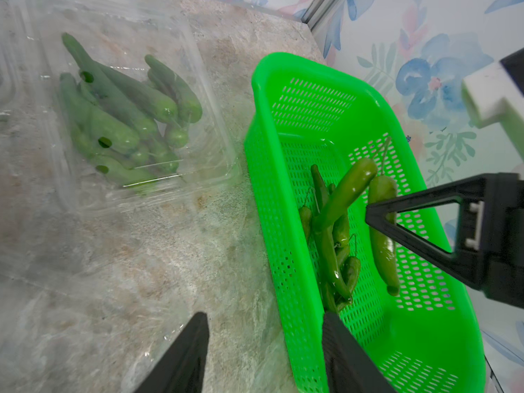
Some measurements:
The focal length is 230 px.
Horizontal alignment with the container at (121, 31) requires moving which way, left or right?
left
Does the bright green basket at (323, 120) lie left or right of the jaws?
right
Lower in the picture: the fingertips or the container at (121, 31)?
the fingertips
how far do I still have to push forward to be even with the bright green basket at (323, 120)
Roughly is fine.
31 centimeters
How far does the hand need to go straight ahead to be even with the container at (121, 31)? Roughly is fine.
25 centimeters
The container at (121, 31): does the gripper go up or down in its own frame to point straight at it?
up
